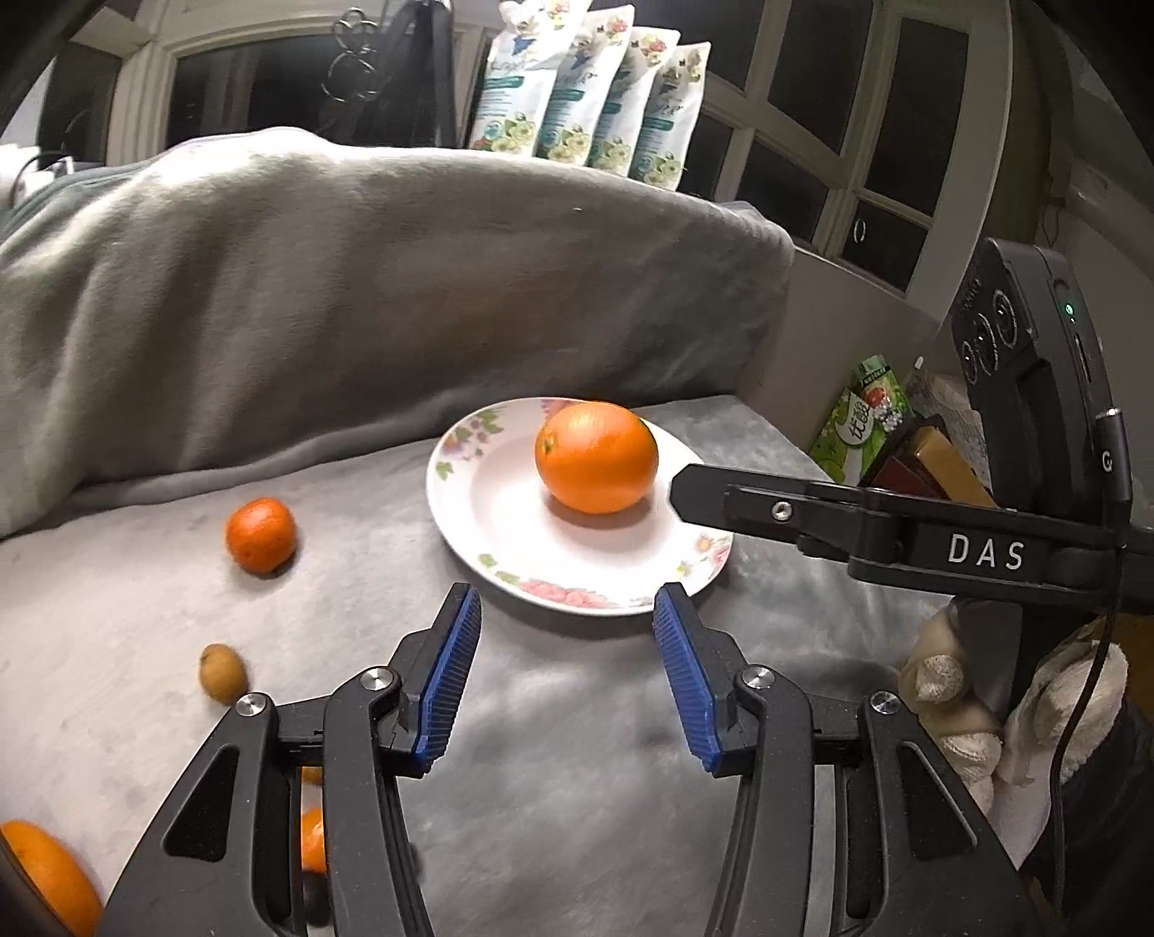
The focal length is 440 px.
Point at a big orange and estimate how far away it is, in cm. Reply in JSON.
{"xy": [595, 453], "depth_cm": 22.3}
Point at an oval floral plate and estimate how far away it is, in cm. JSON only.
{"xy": [550, 554], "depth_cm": 23.9}
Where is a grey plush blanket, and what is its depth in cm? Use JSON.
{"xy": [258, 311], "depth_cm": 18.6}
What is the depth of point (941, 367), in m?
0.809
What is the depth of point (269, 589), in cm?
18.4
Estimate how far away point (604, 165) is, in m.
0.408
